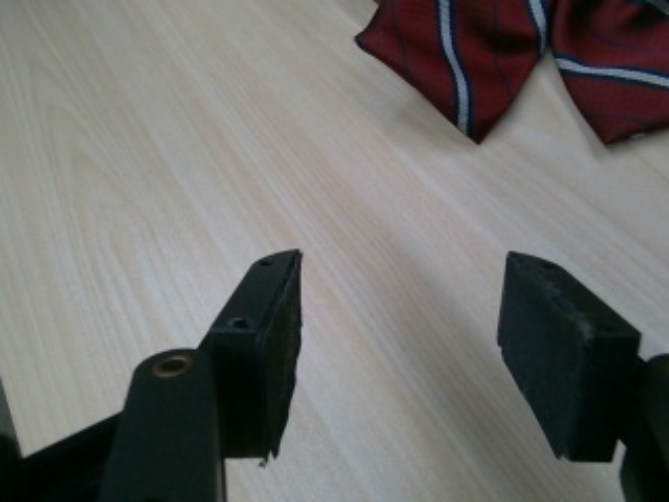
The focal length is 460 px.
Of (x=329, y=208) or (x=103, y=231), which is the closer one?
(x=329, y=208)

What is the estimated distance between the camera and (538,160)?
0.164 meters

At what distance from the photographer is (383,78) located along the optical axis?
195 millimetres

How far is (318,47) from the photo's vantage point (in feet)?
0.691

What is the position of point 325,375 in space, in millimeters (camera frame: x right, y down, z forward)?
(-3, 43, 158)

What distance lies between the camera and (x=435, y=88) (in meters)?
0.165

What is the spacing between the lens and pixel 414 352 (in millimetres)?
152

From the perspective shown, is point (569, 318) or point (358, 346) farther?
point (358, 346)

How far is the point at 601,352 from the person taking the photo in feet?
0.219

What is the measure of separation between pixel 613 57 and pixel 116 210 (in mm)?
215

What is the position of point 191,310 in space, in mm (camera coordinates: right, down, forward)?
(-56, 23, 181)

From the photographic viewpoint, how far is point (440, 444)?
14.1 centimetres

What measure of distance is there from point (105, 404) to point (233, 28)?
18.2 centimetres

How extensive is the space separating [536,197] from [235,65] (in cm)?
15.1

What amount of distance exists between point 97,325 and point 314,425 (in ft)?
0.335

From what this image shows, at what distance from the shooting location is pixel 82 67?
0.250m

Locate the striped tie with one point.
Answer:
(563, 53)

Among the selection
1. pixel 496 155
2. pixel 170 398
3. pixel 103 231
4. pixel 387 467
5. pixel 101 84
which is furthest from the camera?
pixel 101 84
